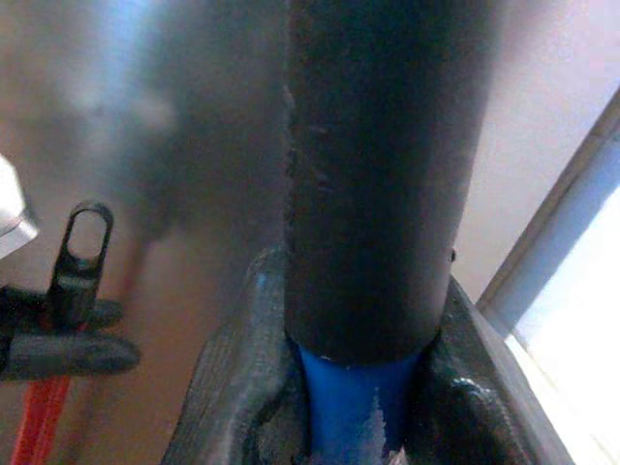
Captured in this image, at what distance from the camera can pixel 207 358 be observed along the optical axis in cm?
6.3

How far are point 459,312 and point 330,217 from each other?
0.031 metres

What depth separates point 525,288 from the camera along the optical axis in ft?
1.423

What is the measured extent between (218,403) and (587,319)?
1.329 feet

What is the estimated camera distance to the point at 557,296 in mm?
391

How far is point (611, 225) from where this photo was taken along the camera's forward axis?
36.4cm

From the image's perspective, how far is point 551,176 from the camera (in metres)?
0.315

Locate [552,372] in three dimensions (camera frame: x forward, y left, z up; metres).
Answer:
(0.368, -0.234, -0.135)

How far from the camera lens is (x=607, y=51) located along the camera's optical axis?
27.6cm

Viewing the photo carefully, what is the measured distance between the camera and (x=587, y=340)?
13.64 inches

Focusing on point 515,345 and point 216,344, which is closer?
point 216,344

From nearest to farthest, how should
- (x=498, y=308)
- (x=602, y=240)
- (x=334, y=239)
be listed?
(x=334, y=239) < (x=602, y=240) < (x=498, y=308)

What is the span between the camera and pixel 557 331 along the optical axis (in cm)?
37.8

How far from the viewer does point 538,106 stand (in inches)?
11.36

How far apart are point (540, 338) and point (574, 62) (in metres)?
0.263

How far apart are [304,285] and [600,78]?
1.104 feet

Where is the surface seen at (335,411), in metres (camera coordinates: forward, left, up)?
(0.063, -0.005, -0.029)

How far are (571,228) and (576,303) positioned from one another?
82 millimetres

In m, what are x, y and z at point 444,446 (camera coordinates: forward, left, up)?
(0.061, -0.022, -0.034)

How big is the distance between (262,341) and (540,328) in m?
0.425

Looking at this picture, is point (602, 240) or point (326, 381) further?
point (602, 240)

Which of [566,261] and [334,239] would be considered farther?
[566,261]

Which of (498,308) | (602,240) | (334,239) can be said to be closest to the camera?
(334,239)
